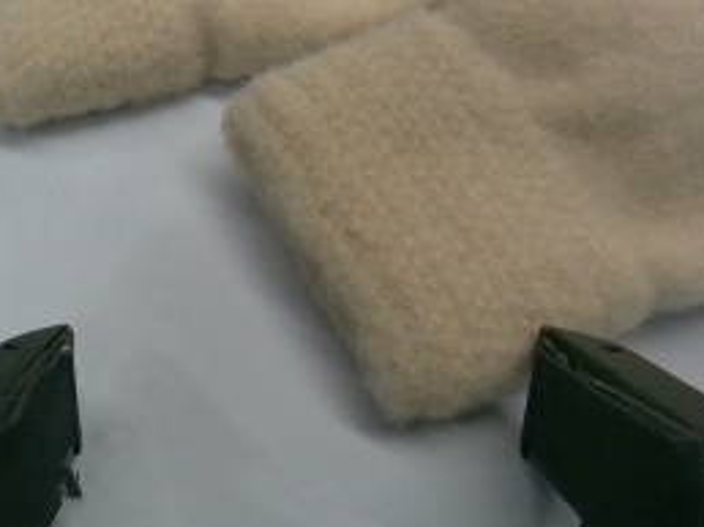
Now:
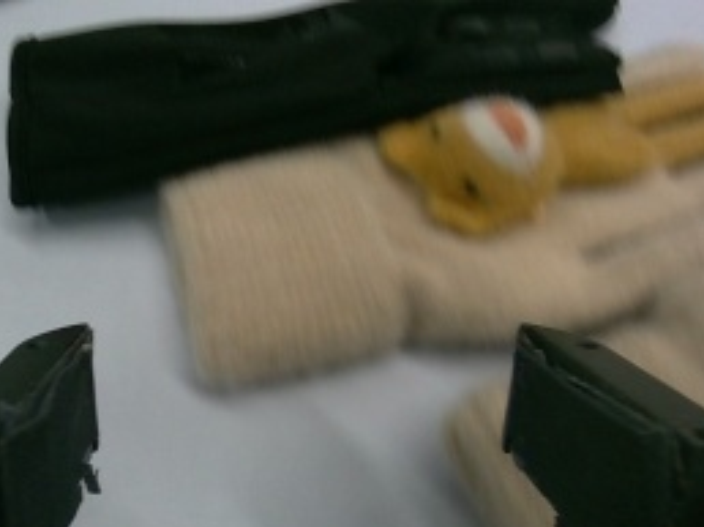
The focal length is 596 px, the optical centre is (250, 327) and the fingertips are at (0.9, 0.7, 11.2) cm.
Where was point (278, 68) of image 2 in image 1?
out of view
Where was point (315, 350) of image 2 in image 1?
[103, 79]
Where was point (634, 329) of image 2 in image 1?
[422, 13]
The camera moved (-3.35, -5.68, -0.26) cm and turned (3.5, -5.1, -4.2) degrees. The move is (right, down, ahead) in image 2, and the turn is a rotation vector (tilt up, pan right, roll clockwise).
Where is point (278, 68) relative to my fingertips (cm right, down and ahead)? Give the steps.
In image 1: out of view, so can't triangulate
Depth by eye ≈ 19.2 cm
Right of the camera = (x - centre x) · depth / focal length = (278 - 250) · 19.2 / 596 = 0.9 cm
Down from the camera = (y - centre y) · depth / focal length = (68 - 327) · 19.2 / 596 = -8.3 cm
From the fingertips = (right, down, depth) - fingertips = (0.9, -8.3, 19.2) - (0.9, 0.7, 11.2) = (0.0, -9.0, 8.0) cm
If I closed now, would that point be between the fingertips? no
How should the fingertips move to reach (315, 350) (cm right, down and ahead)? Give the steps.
In image 1: (103, 79)
Lens distortion: small
Corrected for the turn = (103, 79) rotated by (-3.5, 5.1, 4.2) degrees = (177, 117)
Shift in y = 117 - 350 = -233 px
Pixels from centre = 117 - 327 = -210 px
Depth = (focal length · move down - pixels from centre · move ahead) / shift = (596 · (-5.68) - (-210) · (-0.26)) / (-233) = (-3385.28 - 54.6) / (-233) = -3439.88 / (-233) = 14.8 cm
Right of the camera = (x - centre x) · depth / focal length = (315 - 250) · 14.8 / 596 = 1.6 cm
Down from the camera = (y - centre y) · depth / focal length = (350 - 327) · 14.8 / 596 = 0.6 cm
From the fingertips = (right, down, depth) - fingertips = (1.6, 0.6, 14.8) - (0.9, 0.7, 11.2) = (0.7, -0.1, 3.6) cm
If I closed now, would that point be between the fingertips? no
